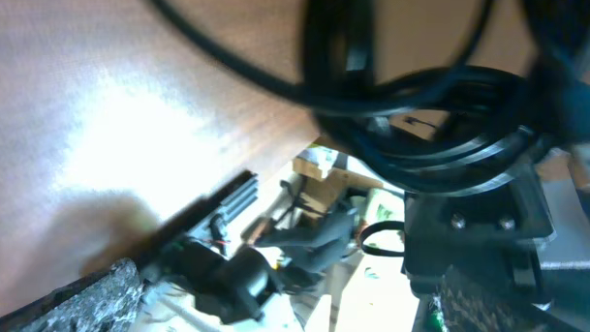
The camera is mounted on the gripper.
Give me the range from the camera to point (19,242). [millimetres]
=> approx. 288 millimetres
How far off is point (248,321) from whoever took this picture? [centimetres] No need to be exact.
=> approx. 37 centimetres
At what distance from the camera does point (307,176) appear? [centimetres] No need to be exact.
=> approx. 289 centimetres
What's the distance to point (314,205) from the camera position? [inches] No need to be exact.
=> approx. 114 inches
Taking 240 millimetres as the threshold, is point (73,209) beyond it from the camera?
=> yes
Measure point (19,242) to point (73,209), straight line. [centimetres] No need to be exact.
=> approx. 5 centimetres
